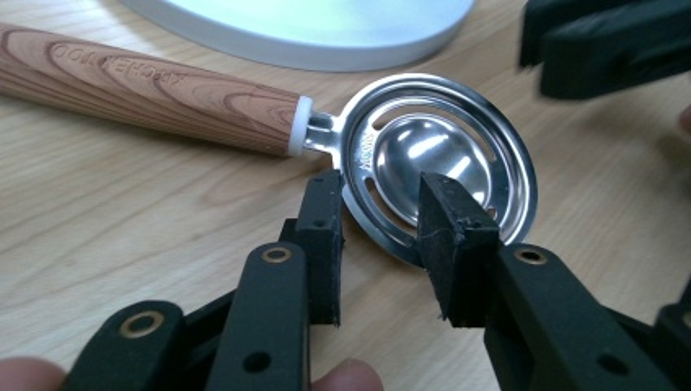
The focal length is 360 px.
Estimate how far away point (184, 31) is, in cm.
12.9
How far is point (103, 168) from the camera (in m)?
0.10
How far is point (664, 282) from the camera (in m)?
0.14
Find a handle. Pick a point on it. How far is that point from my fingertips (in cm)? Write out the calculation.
Where the fingertips would meet: at (375, 219), depth ≈ 11.4 cm
Handle: at (95, 79), depth ≈ 9.7 cm
Ahead = object depth - fingertip depth = 9.7 - 11.4 = -1.7 cm
Right of the fingertips ≈ -7.8 cm
Down from the fingertips ≈ -4.0 cm
Distance = √(ahead² + right² + down²) = √((-1.7)² + (-7.8)² + (-4.0)²) = 8.9 cm
